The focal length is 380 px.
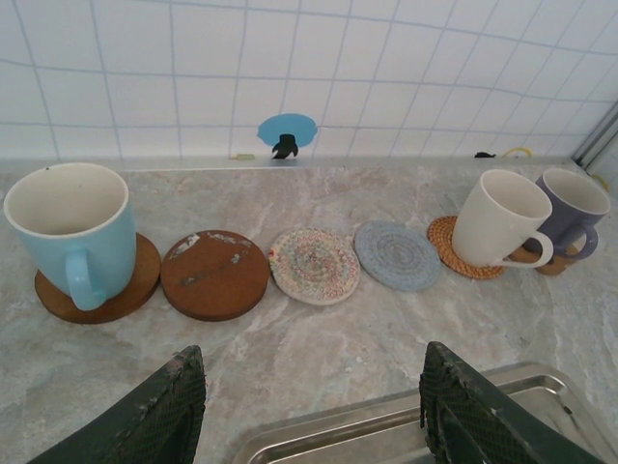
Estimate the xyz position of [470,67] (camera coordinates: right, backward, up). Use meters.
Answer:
(0.244, -0.563, 0.250)

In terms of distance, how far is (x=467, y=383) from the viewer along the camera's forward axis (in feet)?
0.231

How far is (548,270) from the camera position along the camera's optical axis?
494mm

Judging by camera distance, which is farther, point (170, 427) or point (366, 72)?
point (366, 72)

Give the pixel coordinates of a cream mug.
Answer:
[497, 217]

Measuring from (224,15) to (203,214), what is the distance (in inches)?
8.97

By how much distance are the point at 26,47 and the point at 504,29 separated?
600 mm

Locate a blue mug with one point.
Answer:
[72,227]

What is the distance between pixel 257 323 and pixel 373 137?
37.8 centimetres

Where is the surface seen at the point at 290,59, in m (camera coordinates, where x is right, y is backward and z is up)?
(-0.023, -0.484, 0.223)

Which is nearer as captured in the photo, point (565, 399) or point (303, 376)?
point (303, 376)

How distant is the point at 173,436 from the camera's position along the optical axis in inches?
3.03

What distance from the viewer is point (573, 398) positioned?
1.220ft

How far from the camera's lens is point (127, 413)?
0.063 meters

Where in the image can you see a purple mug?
[575, 203]

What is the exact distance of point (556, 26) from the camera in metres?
0.550

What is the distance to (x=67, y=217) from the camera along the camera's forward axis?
326mm

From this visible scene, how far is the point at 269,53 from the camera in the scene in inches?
18.56

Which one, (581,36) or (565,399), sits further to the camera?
(581,36)

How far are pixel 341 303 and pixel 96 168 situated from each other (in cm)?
26.4
